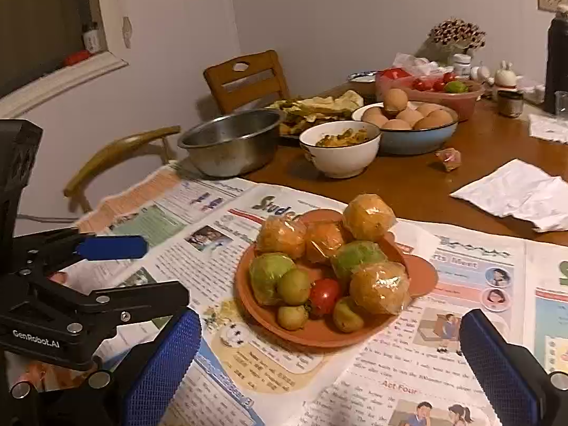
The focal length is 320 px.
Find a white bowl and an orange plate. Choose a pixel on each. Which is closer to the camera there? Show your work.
White bowl: pixel (340, 161), depth ≈ 41.9 cm
Orange plate: pixel (320, 332), depth ≈ 23.9 cm
Comparison: 23.9 < 41.9
Closer: orange plate
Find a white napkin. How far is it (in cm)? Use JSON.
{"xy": [519, 190], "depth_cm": 37.9}
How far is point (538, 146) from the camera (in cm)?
49.9
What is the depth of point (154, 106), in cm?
108.2
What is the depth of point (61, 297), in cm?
10.8
